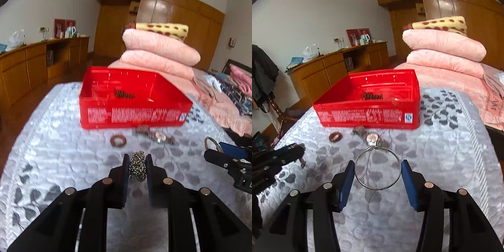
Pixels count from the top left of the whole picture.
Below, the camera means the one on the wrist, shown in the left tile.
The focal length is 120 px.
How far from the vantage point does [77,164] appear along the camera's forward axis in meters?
0.18

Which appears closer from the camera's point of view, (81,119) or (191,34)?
(81,119)

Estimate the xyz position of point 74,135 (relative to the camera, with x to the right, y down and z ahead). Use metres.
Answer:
(-0.101, 0.017, 0.225)

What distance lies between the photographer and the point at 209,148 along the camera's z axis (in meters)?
0.14

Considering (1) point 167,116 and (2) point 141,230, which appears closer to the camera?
(2) point 141,230

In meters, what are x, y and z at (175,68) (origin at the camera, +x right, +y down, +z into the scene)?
(0.392, -0.479, 0.870)

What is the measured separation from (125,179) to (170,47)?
39.39 inches

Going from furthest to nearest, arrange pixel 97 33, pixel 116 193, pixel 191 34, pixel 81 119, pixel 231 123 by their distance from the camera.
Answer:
1. pixel 97 33
2. pixel 191 34
3. pixel 231 123
4. pixel 81 119
5. pixel 116 193

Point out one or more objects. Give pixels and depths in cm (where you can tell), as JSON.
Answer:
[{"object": "bunched beaded chain", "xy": [137, 168]}, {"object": "wooden sideboard", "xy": [26, 63]}, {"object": "brown ring", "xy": [118, 140]}, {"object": "wristwatch", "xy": [160, 136], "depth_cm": 24.5}, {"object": "red plastic box", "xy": [133, 101], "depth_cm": 21.7}]

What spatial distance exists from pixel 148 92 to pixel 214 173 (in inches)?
13.90

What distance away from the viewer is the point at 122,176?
0.08 meters

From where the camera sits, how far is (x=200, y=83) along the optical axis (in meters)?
0.85

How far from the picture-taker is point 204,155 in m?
0.14

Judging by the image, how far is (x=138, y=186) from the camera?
0.16 m

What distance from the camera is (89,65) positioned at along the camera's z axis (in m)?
2.33

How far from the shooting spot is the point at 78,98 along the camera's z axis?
327mm

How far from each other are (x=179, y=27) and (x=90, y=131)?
1.07 metres

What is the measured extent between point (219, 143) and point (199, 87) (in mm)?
857
